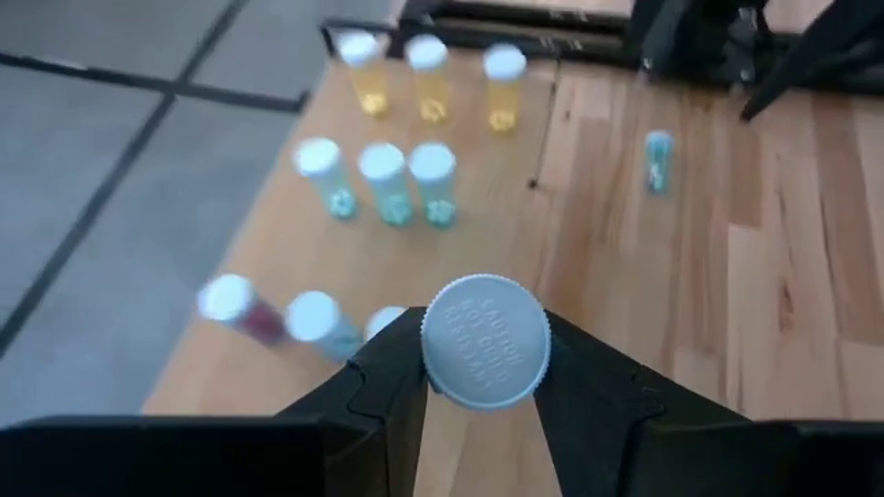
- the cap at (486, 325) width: 2.5 cm
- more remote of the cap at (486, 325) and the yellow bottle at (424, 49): the yellow bottle
